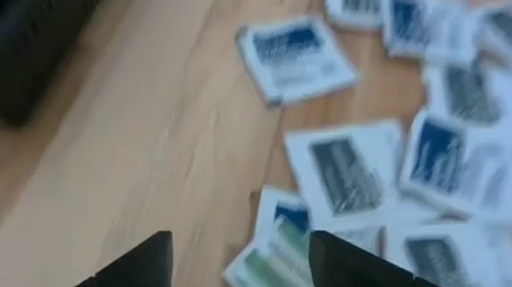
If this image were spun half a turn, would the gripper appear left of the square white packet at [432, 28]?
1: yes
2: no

2: no

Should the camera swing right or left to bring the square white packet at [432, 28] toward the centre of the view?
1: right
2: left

1: right

